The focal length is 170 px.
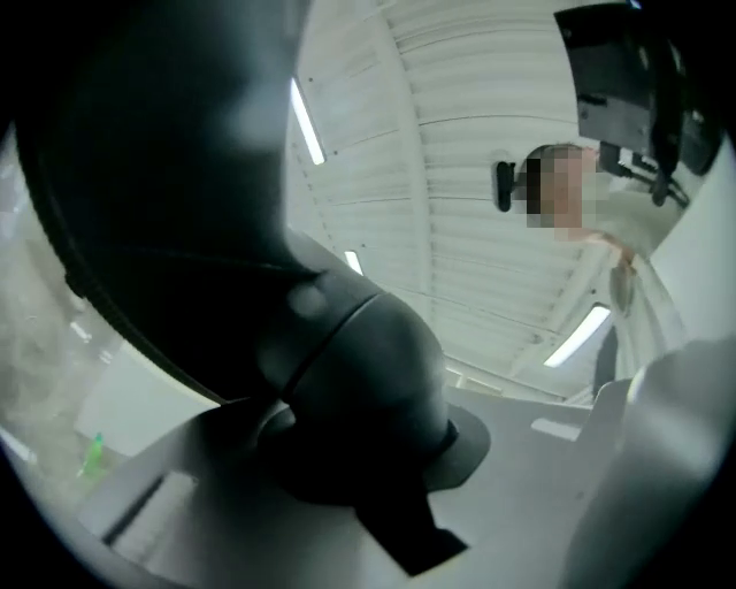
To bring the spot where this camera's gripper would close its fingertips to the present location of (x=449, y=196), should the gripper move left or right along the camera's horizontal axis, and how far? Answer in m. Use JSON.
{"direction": "right", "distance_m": 0.774}

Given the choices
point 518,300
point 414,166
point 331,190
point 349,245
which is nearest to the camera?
point 414,166

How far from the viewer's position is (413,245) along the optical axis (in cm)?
208.7

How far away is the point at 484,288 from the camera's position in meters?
1.870

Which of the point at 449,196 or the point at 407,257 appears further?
the point at 407,257

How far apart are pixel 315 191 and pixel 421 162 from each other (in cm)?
172.8

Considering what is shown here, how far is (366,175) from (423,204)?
2.546 ft

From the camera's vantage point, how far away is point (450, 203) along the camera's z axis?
1.490 m

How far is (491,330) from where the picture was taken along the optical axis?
2.196 meters

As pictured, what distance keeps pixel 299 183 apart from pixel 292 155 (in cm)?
43.0

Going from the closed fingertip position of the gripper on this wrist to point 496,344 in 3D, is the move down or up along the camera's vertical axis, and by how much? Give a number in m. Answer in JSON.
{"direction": "down", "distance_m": 0.754}

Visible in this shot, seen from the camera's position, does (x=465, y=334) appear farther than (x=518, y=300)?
Yes

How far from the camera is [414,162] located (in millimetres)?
1272

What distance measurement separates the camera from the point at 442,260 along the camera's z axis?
2.016 meters

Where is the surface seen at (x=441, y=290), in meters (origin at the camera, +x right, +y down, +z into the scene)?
(1.042, -0.038, 2.351)

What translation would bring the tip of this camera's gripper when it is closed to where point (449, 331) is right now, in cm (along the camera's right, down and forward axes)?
(141.7, 62.4, 272.4)

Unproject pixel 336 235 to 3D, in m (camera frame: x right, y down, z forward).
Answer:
(-0.524, -0.982, 2.836)

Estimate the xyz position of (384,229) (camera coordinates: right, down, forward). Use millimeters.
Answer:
(225, -830, 2181)

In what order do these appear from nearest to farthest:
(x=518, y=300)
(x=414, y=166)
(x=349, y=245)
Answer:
(x=414, y=166)
(x=518, y=300)
(x=349, y=245)

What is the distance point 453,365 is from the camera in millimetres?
3037

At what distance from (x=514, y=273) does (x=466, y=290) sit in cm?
65.0

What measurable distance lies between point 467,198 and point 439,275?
3.459 feet

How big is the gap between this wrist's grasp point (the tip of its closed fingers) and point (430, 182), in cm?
185.7

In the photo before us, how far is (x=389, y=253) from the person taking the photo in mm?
2421

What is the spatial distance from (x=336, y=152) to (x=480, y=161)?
160.1 cm

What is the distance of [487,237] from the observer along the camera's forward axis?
58.48 inches
